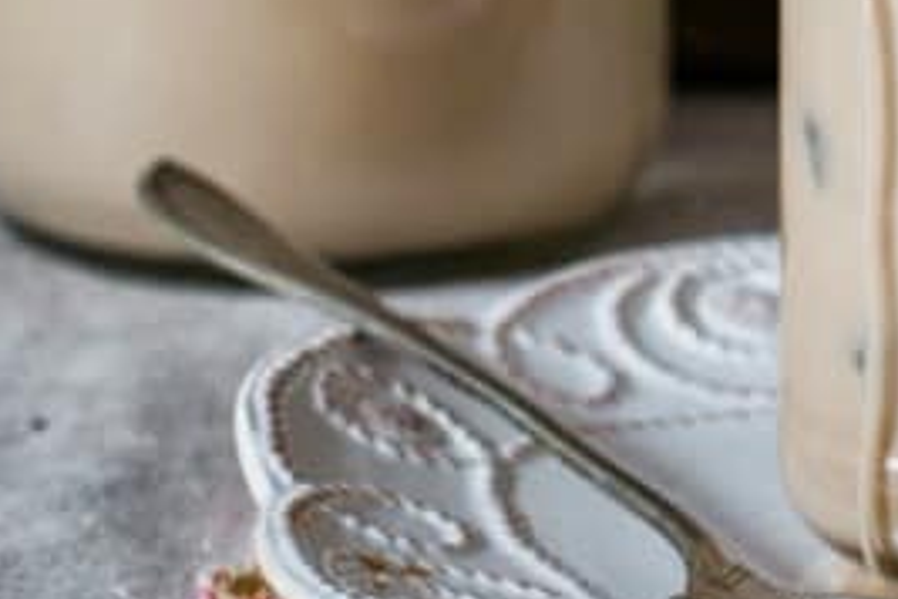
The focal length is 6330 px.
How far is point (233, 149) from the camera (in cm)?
85.1
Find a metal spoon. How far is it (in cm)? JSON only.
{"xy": [697, 550], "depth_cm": 72.1}
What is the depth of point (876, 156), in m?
0.715
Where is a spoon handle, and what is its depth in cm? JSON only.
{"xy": [395, 328], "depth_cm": 77.1}
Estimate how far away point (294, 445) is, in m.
0.745
